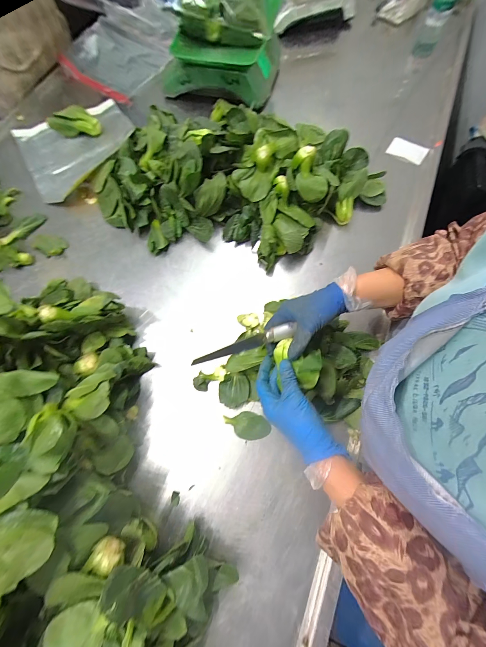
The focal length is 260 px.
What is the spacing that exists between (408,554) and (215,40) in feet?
3.12

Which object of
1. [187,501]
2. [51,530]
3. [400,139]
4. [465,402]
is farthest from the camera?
[400,139]

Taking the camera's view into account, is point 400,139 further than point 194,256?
Yes

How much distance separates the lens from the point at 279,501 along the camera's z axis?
396 mm

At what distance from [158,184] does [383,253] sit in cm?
49.3

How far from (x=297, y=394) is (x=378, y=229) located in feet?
1.41

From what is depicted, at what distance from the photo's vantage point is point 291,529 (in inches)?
15.14

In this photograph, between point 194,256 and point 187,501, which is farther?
point 194,256

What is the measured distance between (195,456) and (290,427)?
0.661ft

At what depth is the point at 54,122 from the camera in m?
0.61

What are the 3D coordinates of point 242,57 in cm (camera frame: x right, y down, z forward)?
(0.0, -60.8, 58.3)

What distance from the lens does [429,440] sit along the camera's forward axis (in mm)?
204

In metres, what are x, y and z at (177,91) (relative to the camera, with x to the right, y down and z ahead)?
(-0.174, -0.618, 0.682)

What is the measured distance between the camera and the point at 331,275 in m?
0.53

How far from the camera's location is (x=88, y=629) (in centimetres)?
26.7

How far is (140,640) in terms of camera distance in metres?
0.27

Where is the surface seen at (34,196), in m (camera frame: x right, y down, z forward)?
(-0.481, -0.294, 0.592)

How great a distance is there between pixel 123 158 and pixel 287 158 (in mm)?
343

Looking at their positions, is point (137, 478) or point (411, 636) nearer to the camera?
point (411, 636)

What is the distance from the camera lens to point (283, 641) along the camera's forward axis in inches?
13.52

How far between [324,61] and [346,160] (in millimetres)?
593

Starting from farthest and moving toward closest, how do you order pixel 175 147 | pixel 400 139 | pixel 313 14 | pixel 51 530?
pixel 313 14 → pixel 400 139 → pixel 175 147 → pixel 51 530

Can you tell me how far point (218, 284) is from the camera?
51.5cm
